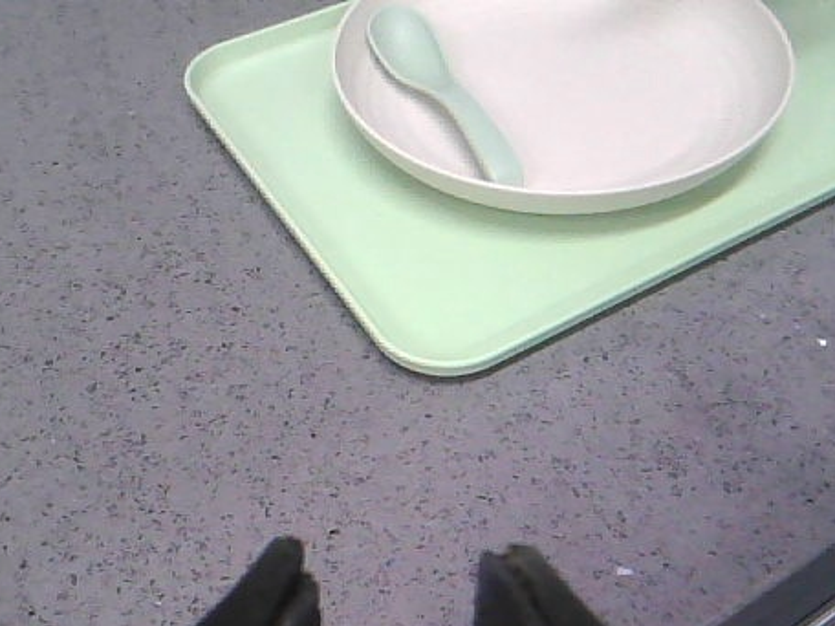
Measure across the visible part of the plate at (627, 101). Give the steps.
Real span ≈ 20.1 cm
Edges: (345, 107), (784, 107)
Span in pixels = 784 − 345 = 439 px
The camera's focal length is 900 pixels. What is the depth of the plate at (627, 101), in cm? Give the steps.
Depth = focal length × real span / span in pixels = 900 × 20.1 / 439 = 41.2 cm
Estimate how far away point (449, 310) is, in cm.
37.8
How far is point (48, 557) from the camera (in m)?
0.317
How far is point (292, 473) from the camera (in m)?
0.335
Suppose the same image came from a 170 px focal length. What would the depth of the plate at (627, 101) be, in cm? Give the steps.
Depth = focal length × real span / span in pixels = 170 × 20.1 / 439 = 7.8 cm
